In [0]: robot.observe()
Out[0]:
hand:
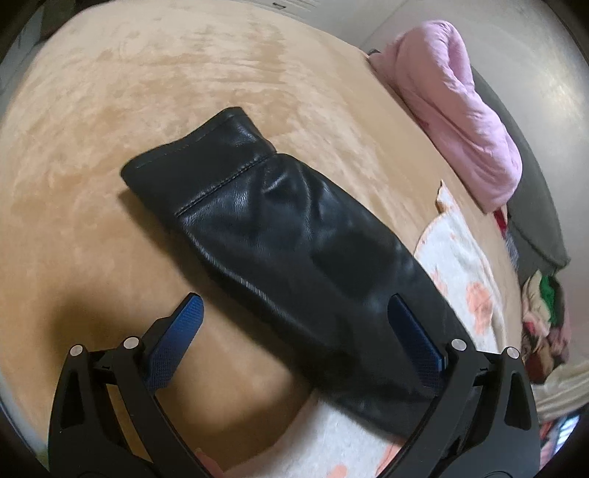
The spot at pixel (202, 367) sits 98 mm from the camera.
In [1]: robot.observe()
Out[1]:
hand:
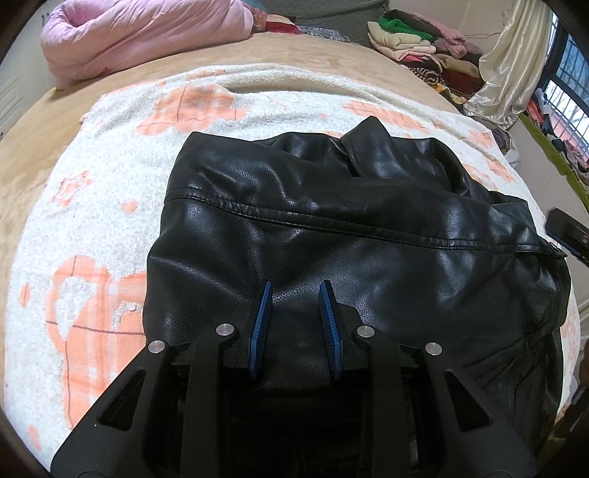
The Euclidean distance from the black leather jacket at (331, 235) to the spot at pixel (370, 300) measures 43 mm.
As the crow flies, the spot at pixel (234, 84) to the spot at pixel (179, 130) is 125 mm.
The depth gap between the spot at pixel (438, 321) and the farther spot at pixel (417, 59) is 866 mm.
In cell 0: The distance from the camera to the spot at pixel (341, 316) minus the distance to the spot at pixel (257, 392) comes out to 27 mm.
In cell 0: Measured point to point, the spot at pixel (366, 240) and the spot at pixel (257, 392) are 133 mm apart.
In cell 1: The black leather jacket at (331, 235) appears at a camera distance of 129 mm.
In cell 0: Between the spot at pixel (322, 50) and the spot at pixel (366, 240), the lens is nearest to the spot at pixel (366, 240).
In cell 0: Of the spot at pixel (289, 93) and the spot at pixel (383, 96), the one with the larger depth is the spot at pixel (383, 96).
